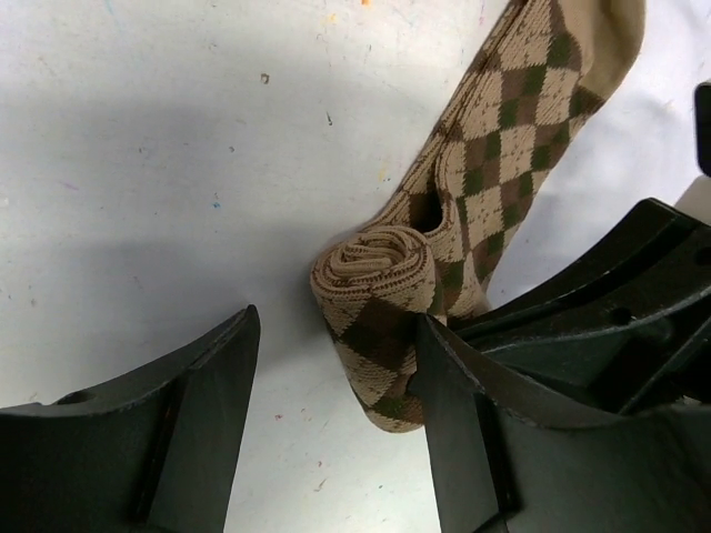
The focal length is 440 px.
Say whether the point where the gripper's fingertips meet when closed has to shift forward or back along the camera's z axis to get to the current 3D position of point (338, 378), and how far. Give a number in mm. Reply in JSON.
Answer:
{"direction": "forward", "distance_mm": 42}

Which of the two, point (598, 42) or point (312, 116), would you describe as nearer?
point (312, 116)

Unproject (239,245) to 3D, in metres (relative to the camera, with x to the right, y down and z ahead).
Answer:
(-0.037, -0.008, 0.142)

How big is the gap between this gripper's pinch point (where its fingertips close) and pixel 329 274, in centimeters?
1.6

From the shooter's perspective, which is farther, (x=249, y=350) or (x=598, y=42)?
(x=598, y=42)

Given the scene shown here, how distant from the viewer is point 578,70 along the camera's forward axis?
0.196 metres

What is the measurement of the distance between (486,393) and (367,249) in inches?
3.35

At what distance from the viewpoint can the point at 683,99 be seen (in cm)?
31.2

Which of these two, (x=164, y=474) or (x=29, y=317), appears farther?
(x=29, y=317)

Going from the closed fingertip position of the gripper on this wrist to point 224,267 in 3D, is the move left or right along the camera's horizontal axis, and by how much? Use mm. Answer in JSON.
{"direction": "left", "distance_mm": 36}

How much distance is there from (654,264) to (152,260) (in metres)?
0.170

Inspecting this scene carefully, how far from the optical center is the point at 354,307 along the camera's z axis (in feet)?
0.476

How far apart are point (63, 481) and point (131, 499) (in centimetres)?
1.6

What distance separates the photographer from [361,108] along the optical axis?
15.2 cm

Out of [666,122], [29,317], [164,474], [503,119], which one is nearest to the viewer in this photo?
[164,474]

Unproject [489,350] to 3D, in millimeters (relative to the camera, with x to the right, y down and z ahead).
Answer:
(51, 30, 163)

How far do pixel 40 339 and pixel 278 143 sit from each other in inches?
3.42

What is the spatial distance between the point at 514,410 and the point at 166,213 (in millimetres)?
104

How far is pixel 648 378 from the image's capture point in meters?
0.155

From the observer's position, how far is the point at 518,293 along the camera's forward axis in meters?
0.261

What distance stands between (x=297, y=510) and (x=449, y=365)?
0.148 m

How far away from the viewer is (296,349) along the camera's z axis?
171 mm

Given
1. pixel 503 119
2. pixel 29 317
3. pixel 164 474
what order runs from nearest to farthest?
pixel 164 474, pixel 29 317, pixel 503 119

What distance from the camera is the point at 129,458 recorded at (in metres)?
0.063

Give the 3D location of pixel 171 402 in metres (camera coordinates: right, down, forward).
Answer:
(-0.033, 0.024, 0.079)

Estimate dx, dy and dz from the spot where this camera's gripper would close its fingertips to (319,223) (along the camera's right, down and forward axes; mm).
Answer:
(-7, -34, 9)

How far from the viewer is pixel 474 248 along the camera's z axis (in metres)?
0.200
